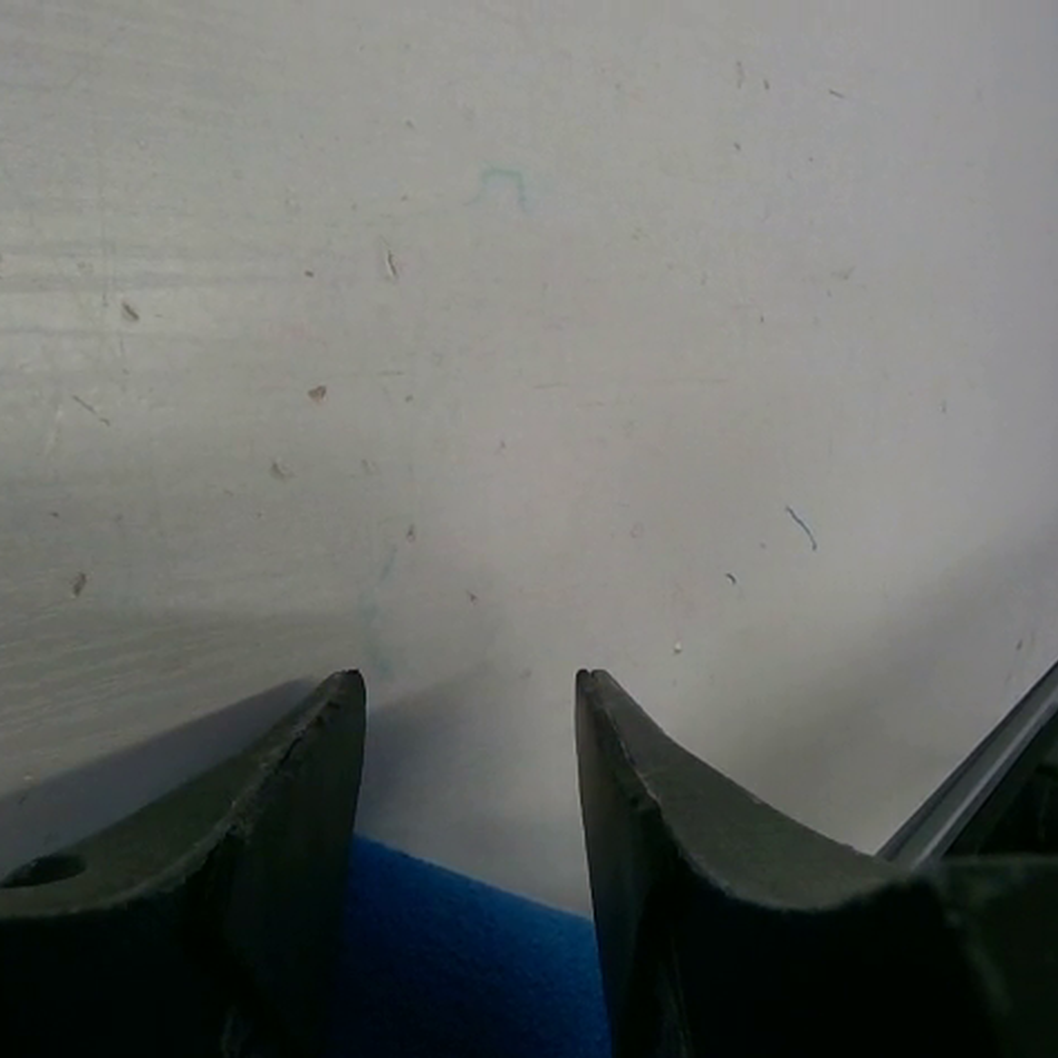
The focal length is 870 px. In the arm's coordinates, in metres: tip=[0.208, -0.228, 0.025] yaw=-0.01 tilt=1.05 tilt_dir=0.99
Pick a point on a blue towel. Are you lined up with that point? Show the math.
Blue towel: pixel (463, 972)
Where the gripper would land if lowered straight down: (398, 671)
Gap right in the image: about -0.004 m
Gap up in the image: about -0.047 m
Image right, in the arm's axes = (cos(yaw), sin(yaw)) = (cos(-0.01), sin(-0.01)) = (1.000, -0.010)
Image up, in the arm's axes = (-sin(yaw), cos(yaw)) = (0.010, 1.000)
Move = gap right * image right + gap up * image up = -0.004 * (1.000, -0.010) + (-0.047) * (0.010, 1.000) = (-0.004, -0.047) m
Target = tip + move = (0.208, -0.228) + (-0.004, -0.047) = (0.204, -0.275) m
Distance to move = sqrt((-0.004)^2 + (-0.047)^2) = 0.047 m
Lined up (within 0.02 m)? 0.047 >= 0.02, so no
